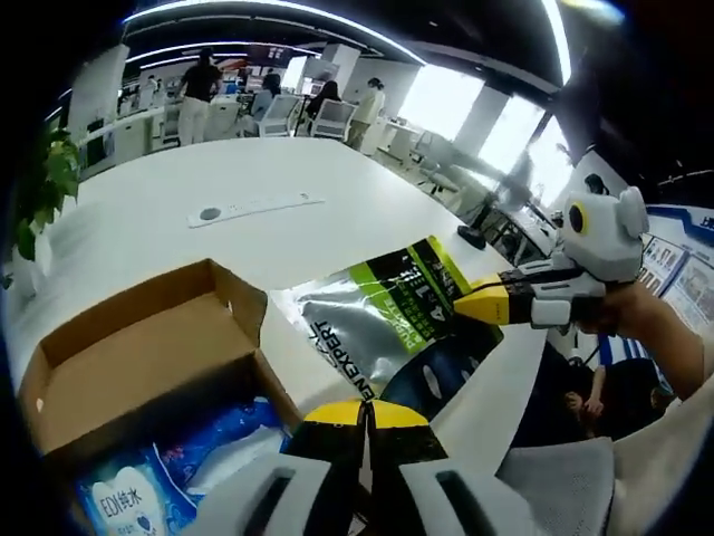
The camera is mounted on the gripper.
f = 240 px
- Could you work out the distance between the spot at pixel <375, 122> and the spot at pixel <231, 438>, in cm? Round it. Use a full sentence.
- The distance of the spot at pixel <375, 122> from the spot at pixel <231, 438> is about 398 cm.
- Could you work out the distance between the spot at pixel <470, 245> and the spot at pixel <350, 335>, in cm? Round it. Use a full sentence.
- The distance of the spot at pixel <470, 245> from the spot at pixel <350, 335> is about 57 cm.
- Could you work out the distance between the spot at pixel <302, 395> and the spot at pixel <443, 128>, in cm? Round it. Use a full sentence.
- The distance of the spot at pixel <302, 395> from the spot at pixel <443, 128> is about 485 cm.
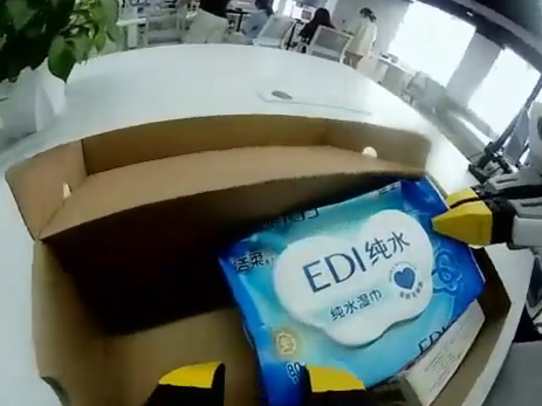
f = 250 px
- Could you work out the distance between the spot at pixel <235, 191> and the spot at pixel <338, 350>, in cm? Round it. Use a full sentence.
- The distance of the spot at pixel <235, 191> from the spot at pixel <338, 350> is about 10 cm.
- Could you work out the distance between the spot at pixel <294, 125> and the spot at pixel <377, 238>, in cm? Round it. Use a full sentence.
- The distance of the spot at pixel <294, 125> from the spot at pixel <377, 238> is about 20 cm.
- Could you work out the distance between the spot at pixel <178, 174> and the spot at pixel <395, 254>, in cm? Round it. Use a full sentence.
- The distance of the spot at pixel <178, 174> from the spot at pixel <395, 254> is about 15 cm.
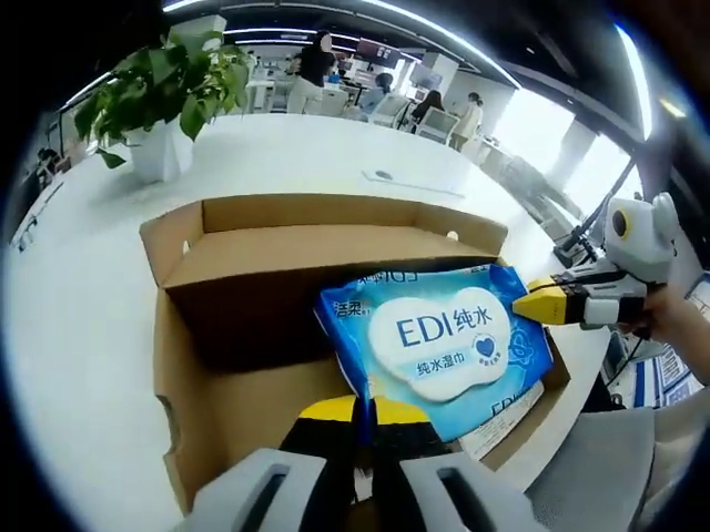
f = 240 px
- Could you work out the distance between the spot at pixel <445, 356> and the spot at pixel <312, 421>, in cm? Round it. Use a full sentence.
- The distance of the spot at pixel <445, 356> from the spot at pixel <312, 421> is about 8 cm.
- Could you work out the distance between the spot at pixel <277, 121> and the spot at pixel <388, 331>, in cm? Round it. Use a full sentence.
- The distance of the spot at pixel <277, 121> from the spot at pixel <388, 331> is about 81 cm.
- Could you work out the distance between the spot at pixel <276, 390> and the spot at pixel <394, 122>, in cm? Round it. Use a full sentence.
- The distance of the spot at pixel <276, 390> from the spot at pixel <394, 122> is about 290 cm.
